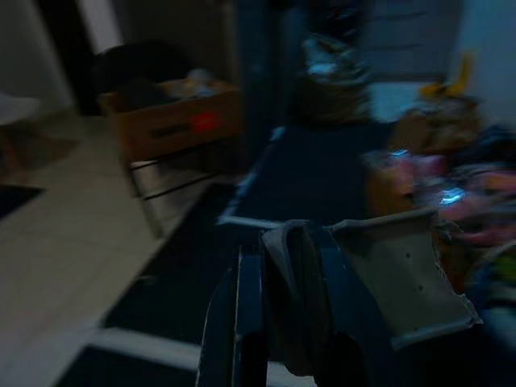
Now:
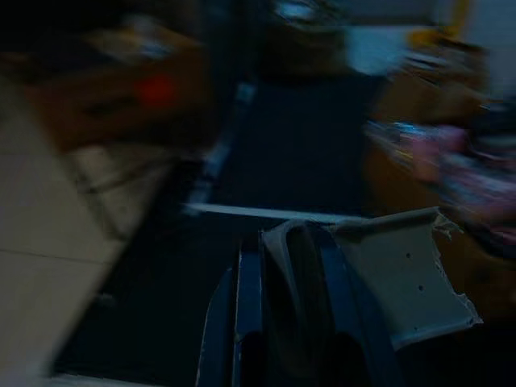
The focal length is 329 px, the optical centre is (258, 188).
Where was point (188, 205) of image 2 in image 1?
[219, 217]
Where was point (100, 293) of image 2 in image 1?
[141, 275]
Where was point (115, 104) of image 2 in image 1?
[173, 128]
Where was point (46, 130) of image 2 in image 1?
[123, 144]
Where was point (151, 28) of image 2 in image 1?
[204, 77]
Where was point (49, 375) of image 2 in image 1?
[102, 327]
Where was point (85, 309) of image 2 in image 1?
[132, 284]
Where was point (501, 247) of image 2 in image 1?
[454, 238]
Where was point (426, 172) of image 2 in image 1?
[406, 187]
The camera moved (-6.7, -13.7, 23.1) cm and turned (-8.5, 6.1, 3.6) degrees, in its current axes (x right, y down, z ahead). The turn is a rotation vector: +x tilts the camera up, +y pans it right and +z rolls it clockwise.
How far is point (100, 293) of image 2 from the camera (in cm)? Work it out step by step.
Match in image 1: (141, 275)
Lens distortion: small
Corrected for the turn = (141, 275) rotated by (8.5, -6.1, -3.6) degrees = (108, 235)
Disparity in y = 235 - 293 = -58 px
Pixels from centre = 235 - 188 = 47 px
Depth = (focal length * move down - pixels from centre * move ahead) / disparity = (329 * (-13.7) - 47 * 23.1) / (-58) = (-4507.3 - 1085.7) / (-58) = -5593 / (-58) = 96.4 cm
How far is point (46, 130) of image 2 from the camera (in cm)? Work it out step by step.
Match in image 1: (123, 144)
Lens distortion: small
Corrected for the turn = (123, 144) rotated by (8.5, -6.1, -3.6) degrees = (71, 100)
Disparity in y = 100 - 130 = -30 px
Pixels from centre = 100 - 188 = -88 px
Depth = (focal length * move down - pixels from centre * move ahead) / disparity = (329 * (-13.7) - (-88) * 23.1) / (-30) = (-4507.3 - (-2032.8)) / (-30) = -2474.5 / (-30) = 82.5 cm
